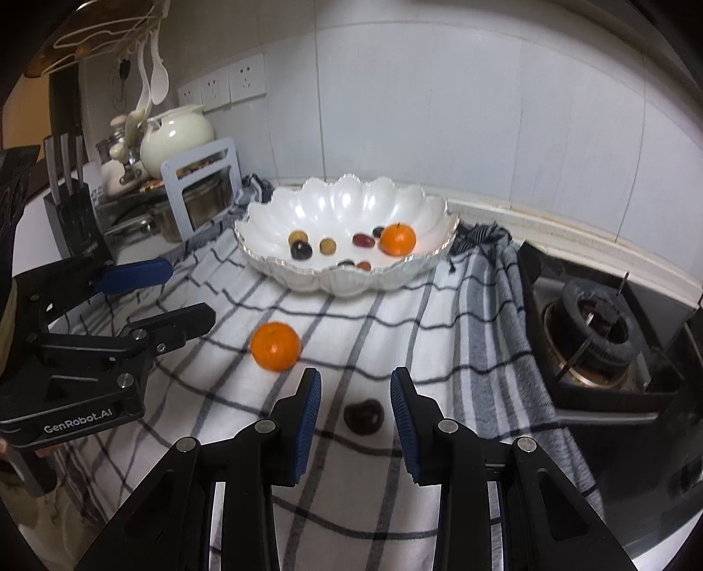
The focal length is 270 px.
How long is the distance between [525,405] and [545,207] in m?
0.378

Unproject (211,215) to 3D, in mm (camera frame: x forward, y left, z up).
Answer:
(456, 281, 168)

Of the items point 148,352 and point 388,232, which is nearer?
point 148,352

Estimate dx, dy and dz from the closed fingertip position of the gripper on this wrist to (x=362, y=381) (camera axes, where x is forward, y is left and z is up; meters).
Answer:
(0.089, -0.005, -0.030)

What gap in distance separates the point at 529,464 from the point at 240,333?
0.882ft

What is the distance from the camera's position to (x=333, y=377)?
8.83 inches

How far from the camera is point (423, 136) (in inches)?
14.55

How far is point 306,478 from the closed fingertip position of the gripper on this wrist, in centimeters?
9.9

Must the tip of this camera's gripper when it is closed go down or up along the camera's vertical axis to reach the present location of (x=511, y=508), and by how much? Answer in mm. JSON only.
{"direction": "down", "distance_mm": 16}

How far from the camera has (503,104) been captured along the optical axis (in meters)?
0.285

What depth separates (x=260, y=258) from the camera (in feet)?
0.842

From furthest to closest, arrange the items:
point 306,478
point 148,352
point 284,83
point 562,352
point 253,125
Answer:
point 253,125
point 284,83
point 562,352
point 306,478
point 148,352

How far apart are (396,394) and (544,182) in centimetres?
45.2

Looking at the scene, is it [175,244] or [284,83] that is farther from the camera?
[175,244]

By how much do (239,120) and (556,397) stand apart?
643 millimetres

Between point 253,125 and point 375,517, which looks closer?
point 375,517

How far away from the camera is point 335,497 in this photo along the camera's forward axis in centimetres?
14.8

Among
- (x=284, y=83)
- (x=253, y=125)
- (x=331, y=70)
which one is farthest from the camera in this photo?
(x=253, y=125)

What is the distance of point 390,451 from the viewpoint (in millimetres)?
172

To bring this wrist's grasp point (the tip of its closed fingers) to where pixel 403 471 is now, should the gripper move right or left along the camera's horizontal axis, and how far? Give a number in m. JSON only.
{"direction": "right", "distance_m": 0.032}

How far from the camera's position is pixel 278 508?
140mm

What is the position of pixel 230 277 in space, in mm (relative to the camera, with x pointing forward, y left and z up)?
(339, 170, 33)

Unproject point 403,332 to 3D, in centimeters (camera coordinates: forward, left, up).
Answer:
(25.1, -4.5, -2.8)

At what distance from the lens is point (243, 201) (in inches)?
18.06

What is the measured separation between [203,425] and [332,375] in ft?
0.403

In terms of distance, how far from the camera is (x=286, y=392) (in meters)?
0.213

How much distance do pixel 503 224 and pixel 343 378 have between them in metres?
0.378
